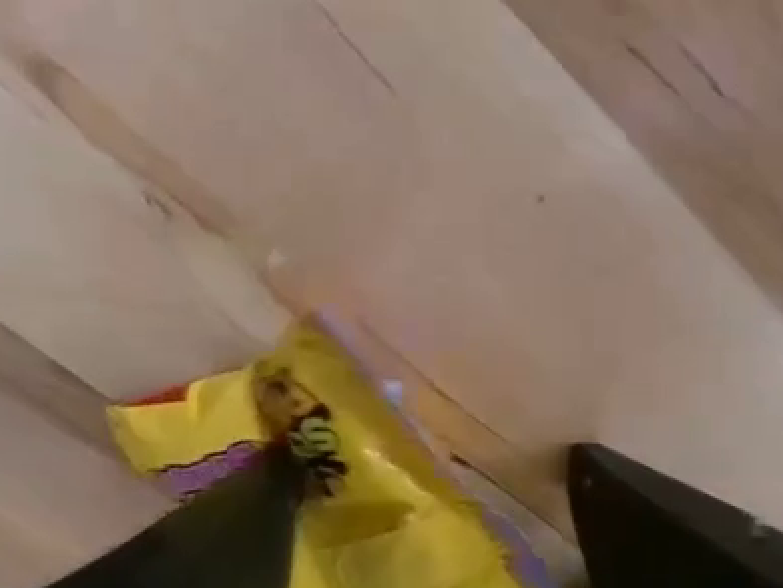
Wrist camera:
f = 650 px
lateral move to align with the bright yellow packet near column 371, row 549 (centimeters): left by 1.2
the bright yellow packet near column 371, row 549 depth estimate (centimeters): 9.6
